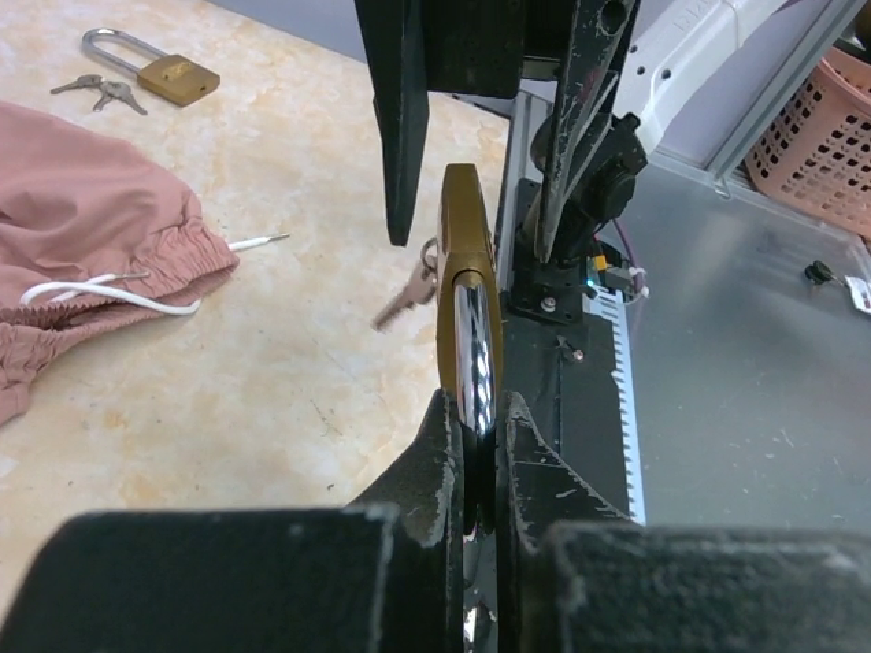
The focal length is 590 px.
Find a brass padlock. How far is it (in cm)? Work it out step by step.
Pixel: (173, 75)
Edges: (85, 33), (207, 93)
Apparent span = sqrt((207 - 85)^2 + (93 - 33)^2) = 136 px
Real span: about 12.7 cm
Depth = focal length * real span / apparent span = 590 * 12.7 / 136 = 55.1 cm
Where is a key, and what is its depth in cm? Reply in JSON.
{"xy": [88, 81], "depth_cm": 50.5}
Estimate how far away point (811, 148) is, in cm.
76.4
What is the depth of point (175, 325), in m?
0.387
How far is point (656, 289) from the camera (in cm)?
60.1
